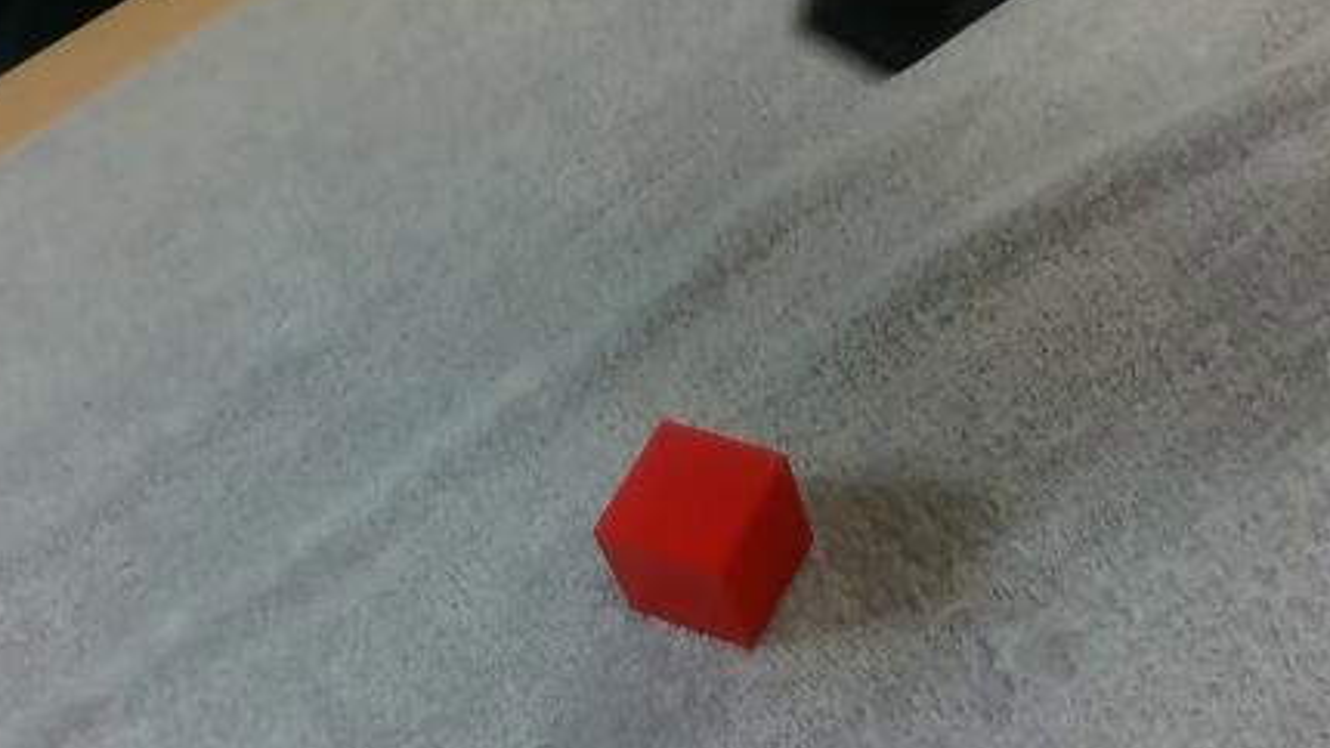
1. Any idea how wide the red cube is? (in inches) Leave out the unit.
2
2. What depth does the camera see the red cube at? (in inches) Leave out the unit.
19
